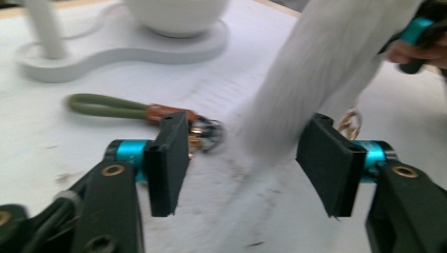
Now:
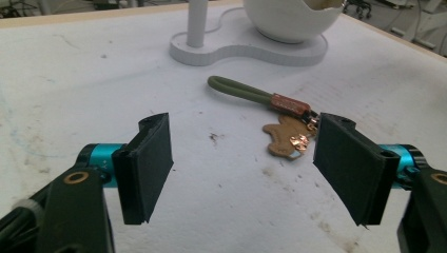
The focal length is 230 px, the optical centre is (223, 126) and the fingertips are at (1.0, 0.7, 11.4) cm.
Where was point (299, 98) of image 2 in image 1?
[190, 102]
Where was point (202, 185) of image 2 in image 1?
out of view
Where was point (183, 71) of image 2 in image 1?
[39, 92]
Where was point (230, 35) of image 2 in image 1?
[109, 37]
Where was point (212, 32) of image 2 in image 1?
[85, 36]
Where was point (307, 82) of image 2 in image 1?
[202, 81]
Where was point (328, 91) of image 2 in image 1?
[226, 87]
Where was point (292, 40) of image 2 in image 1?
[185, 34]
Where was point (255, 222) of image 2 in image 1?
out of view
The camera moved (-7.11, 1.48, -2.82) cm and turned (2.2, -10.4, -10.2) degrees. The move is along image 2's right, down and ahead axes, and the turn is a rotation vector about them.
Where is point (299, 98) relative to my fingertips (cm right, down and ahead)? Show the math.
Same point in image 1: (190, 102)
Lens distortion: small
Corrected for the turn = (190, 102) rotated by (-2.2, 10.4, 10.2) degrees = (236, 109)
Shift in x = 236 - 299 = -63 px
Pixels from centre = 236 - 223 = 13 px
Depth = (focal length × move right - pixels from centre × move ahead) / shift = (230 × (-7.11) - 13 × (-2.82)) / (-63) = (-1635.3 - (-36.66)) / (-63) = -1598.64 / (-63) = 25.4 cm
Right of the camera = (x - centre x) × depth / focal length = (299 - 223) × 25.4 / 230 = 8.4 cm
Down from the camera = (y - centre y) × depth / focal length = (98 - 126) × 25.4 / 230 = -3.1 cm
Offset = (right, down, depth) - fingertips = (8.4, -3.1, 25.4) - (1.0, 0.7, 11.4) = (7.4, -3.8, 14.0) cm
Would closing now pinch that exact spot? no
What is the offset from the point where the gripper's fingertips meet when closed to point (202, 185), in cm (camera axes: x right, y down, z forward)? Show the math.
Same point in image 1: out of view, so can't triangulate
Estimated depth ≈ 15.7 cm
Right of the camera = (x - centre x) × depth / focal length = (202 - 223) × 15.7 / 230 = -1.4 cm
Down from the camera = (y - centre y) × depth / focal length = (185 - 126) × 15.7 / 230 = 4.0 cm
Offset = (right, down, depth) - fingertips = (-1.4, 4.0, 15.7) - (1.0, 0.7, 11.4) = (-2.4, 3.3, 4.3) cm
Would closing now pinch that exact spot? no
